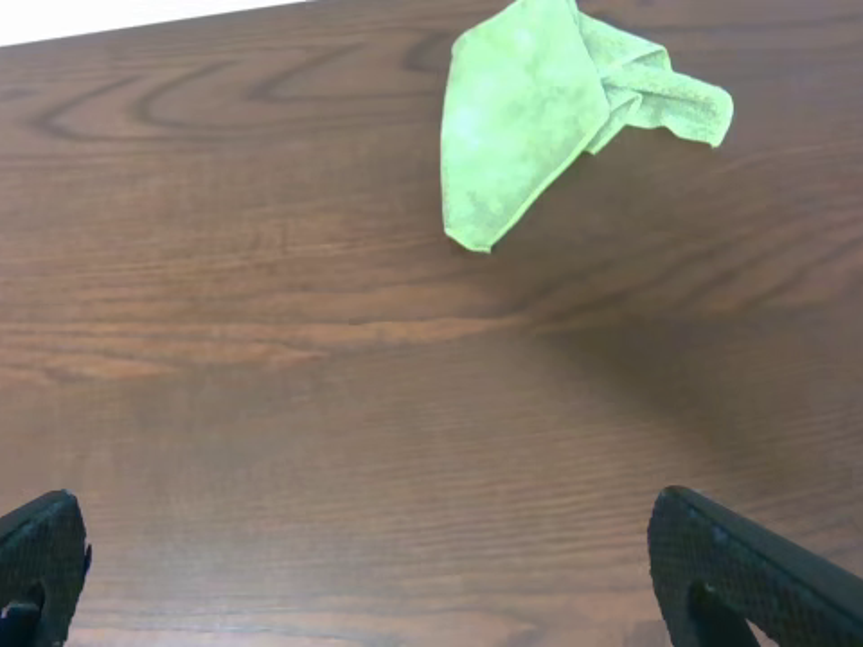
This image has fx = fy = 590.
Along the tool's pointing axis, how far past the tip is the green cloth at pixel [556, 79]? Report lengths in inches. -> Around 15.4in.
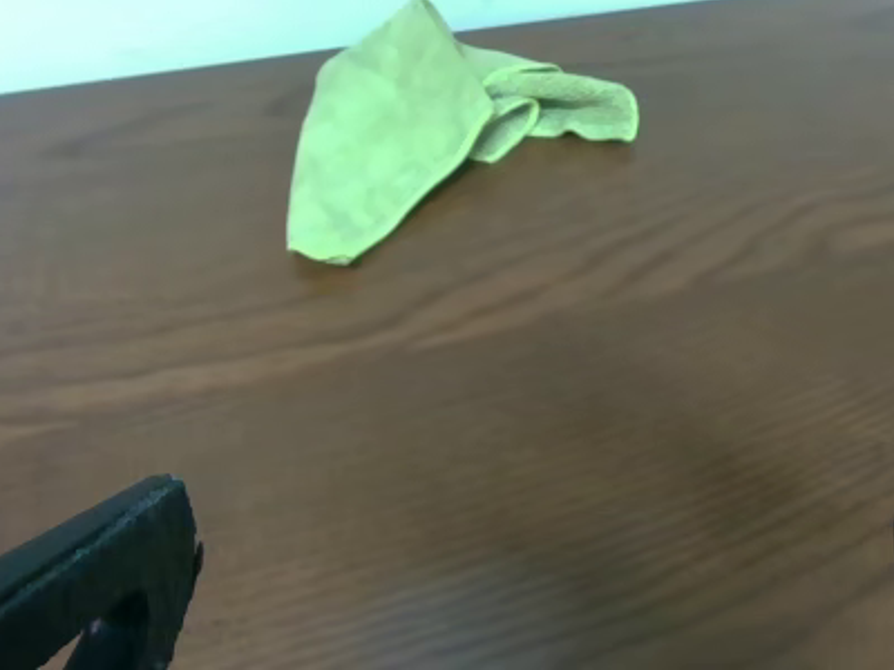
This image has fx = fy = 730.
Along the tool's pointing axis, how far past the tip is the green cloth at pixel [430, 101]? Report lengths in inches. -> Around 14.5in.
